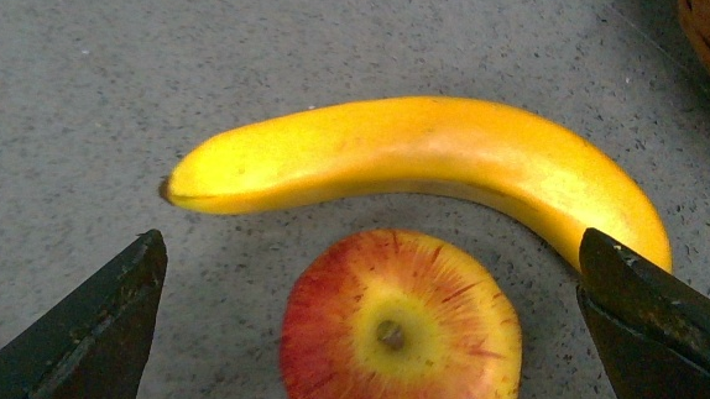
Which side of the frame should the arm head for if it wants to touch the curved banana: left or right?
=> Right.
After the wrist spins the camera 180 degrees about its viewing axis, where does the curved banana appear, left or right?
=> Left.
